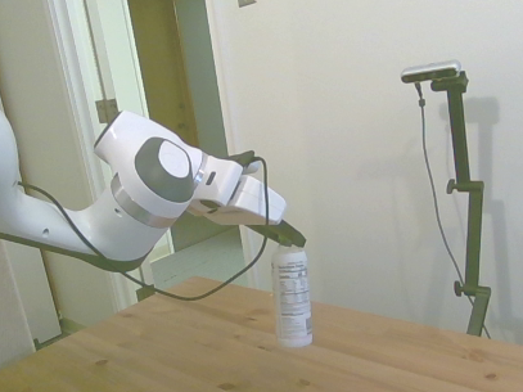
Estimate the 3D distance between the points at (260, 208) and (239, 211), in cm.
5.7
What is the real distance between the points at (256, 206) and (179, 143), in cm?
13.8
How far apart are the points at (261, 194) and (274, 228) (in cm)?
10.2
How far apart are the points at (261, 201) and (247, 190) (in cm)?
2.4
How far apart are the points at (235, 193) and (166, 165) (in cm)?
11.6
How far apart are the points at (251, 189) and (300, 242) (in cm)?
16.8
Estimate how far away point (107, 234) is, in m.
0.637
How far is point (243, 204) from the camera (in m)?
0.690
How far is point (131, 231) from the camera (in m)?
0.631
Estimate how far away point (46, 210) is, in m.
0.607
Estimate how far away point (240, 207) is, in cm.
69.1
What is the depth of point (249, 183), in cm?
69.8
